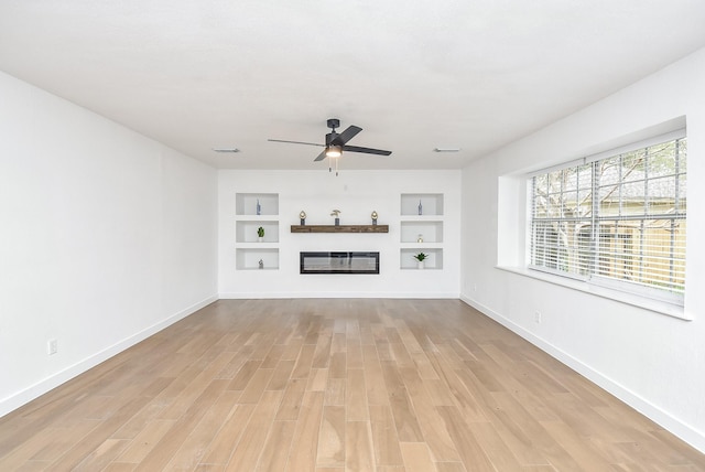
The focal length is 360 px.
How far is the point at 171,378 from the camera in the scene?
3.10 meters

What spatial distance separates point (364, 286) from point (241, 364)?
3424 millimetres

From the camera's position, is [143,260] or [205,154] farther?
[205,154]

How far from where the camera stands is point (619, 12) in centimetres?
178

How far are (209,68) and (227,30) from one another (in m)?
0.55

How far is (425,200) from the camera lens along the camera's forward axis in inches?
275

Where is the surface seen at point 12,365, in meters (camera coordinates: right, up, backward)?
(-2.43, -0.93, -2.55)

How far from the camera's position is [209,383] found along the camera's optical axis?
3.02 m

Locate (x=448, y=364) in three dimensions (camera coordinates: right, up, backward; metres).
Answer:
(0.92, -1.23, -3.41)

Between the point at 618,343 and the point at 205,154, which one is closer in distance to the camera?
the point at 618,343

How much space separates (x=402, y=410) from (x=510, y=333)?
2450mm

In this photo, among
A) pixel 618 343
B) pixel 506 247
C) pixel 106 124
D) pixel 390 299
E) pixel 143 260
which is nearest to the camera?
pixel 618 343

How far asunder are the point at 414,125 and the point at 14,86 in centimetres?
329

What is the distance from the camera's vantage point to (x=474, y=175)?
19.3 ft

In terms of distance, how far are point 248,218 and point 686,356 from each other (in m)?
5.98

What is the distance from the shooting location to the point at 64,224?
9.97ft

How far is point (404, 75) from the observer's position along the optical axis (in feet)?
8.21

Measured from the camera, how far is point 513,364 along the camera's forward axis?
3426mm

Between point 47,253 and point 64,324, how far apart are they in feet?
2.08

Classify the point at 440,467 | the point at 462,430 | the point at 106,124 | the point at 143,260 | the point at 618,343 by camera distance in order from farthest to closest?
1. the point at 143,260
2. the point at 106,124
3. the point at 618,343
4. the point at 462,430
5. the point at 440,467

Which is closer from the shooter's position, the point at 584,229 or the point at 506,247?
the point at 584,229

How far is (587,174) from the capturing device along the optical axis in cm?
360

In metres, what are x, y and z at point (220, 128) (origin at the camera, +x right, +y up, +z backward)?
(-1.42, 1.16, -3.84)
